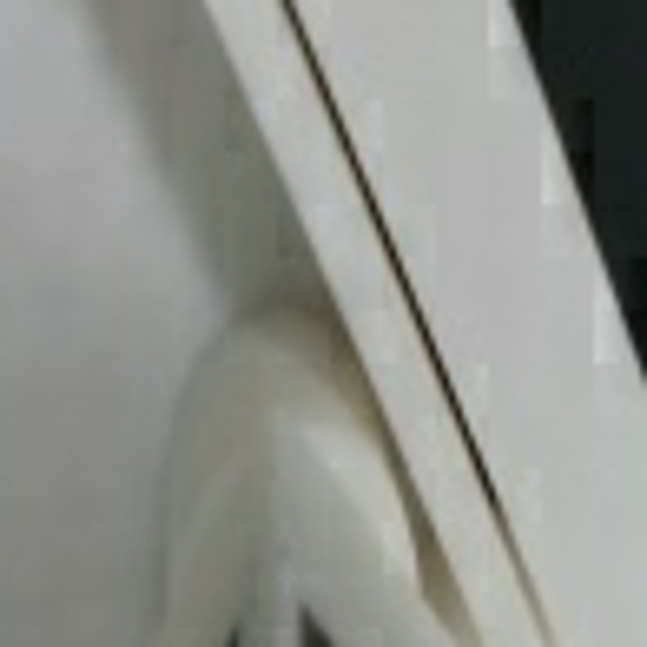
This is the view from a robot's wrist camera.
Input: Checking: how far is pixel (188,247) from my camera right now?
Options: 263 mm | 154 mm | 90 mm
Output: 154 mm
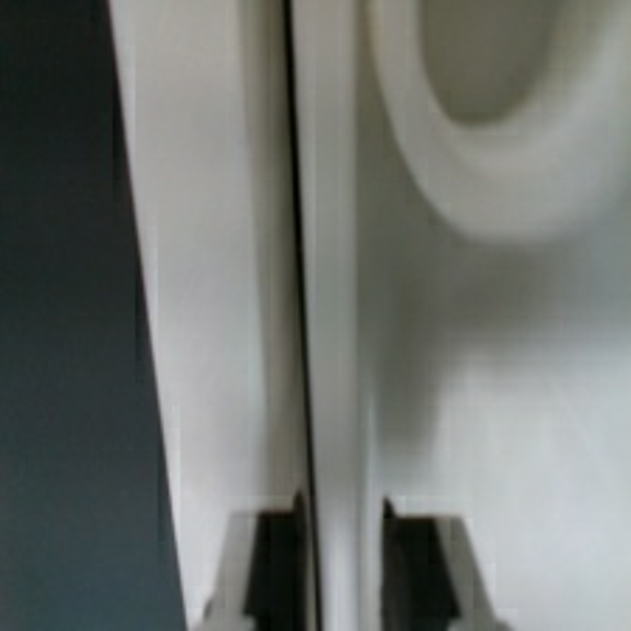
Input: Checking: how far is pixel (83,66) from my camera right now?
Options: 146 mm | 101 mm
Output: 101 mm
